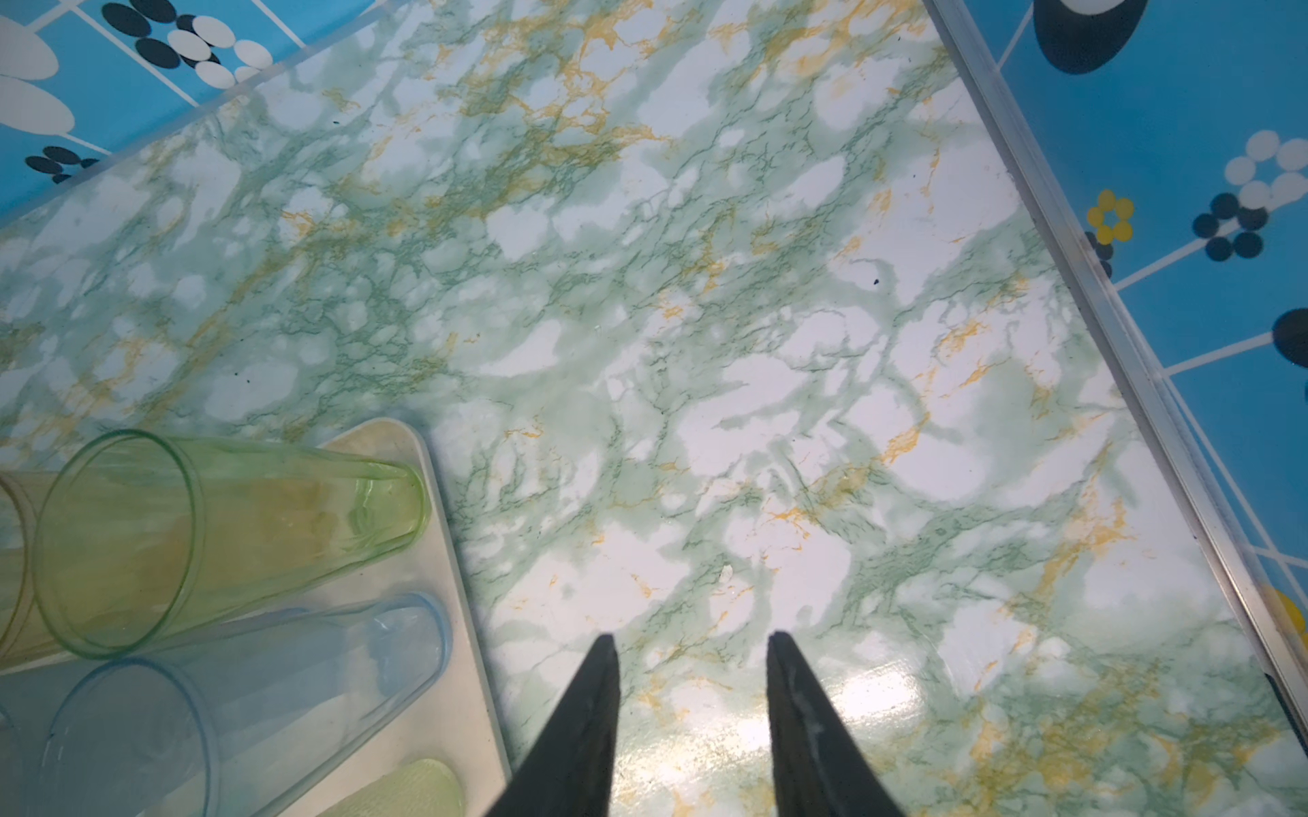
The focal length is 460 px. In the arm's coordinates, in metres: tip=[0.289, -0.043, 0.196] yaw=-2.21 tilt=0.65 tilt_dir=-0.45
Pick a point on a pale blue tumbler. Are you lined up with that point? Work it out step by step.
Pale blue tumbler: pixel (206, 727)
Spot straight below the gripper: (724, 547)
Gap right in the image ≈ -0.187 m
Gap up in the image ≈ -0.050 m
Image right, in the arm's axes = (cos(yaw), sin(yaw)) = (cos(-2.21), sin(-2.21)) = (-0.597, -0.803)
Image up, in the arm's axes = (-sin(yaw), cos(yaw)) = (0.803, -0.597)
Move = gap right * image right + gap up * image up = -0.187 * (-0.597, -0.803) + (-0.050) * (0.803, -0.597) = (0.071, 0.180) m
Goal = tip + move = (0.289, -0.043) + (0.071, 0.180) = (0.360, 0.137) m
Length of the move = sqrt(0.071^2 + 0.180^2) = 0.193 m
Lined up (within 0.02 m)? 0.193 >= 0.02, so no
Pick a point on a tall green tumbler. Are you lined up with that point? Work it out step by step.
Tall green tumbler: pixel (184, 529)
Spot straight below the gripper: (724, 547)
Gap right in the image ≈ -0.198 m
Gap up in the image ≈ 0.016 m
Image right, in the arm's axes = (cos(yaw), sin(yaw)) = (cos(-2.21), sin(-2.21)) = (-0.597, -0.803)
Image up, in the arm's axes = (-sin(yaw), cos(yaw)) = (0.803, -0.597)
Move = gap right * image right + gap up * image up = -0.198 * (-0.597, -0.803) + 0.016 * (0.803, -0.597) = (0.131, 0.149) m
Goal = tip + move = (0.289, -0.043) + (0.131, 0.149) = (0.420, 0.106) m
Length of the move = sqrt(0.131^2 + 0.149^2) = 0.198 m
Lined up (within 0.02 m)? 0.198 >= 0.02, so no
